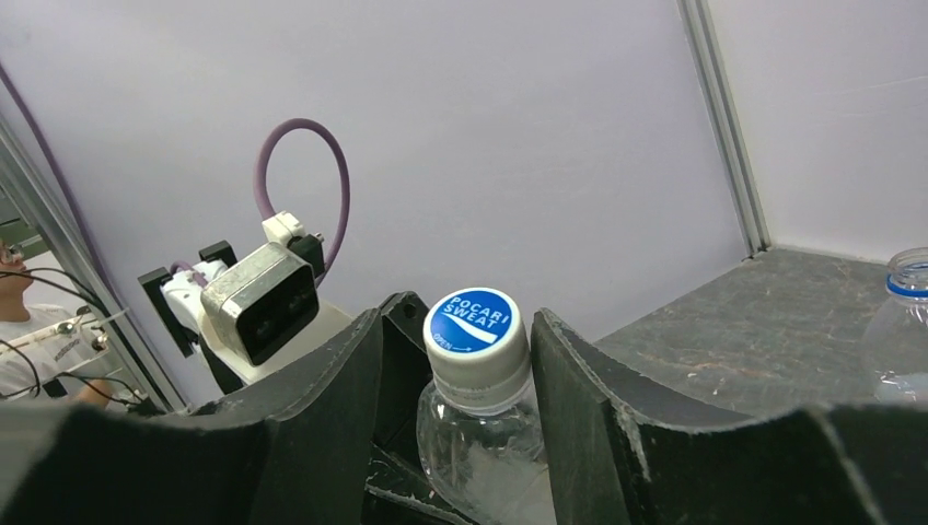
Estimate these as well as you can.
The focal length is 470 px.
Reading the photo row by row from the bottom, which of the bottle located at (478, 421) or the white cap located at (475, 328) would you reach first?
The bottle.
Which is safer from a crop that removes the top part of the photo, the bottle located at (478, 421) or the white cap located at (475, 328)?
The bottle.
